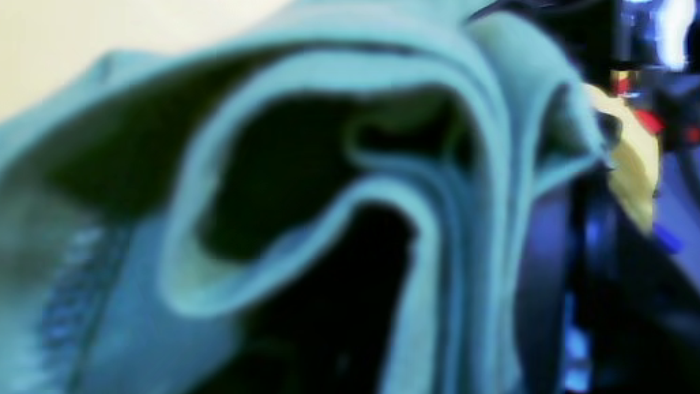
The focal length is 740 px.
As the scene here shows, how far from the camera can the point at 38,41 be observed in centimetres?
20.4

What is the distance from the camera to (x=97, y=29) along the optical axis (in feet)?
0.717

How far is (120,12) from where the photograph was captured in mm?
226

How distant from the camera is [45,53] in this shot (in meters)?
0.203

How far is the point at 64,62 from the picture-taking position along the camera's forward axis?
0.675 feet
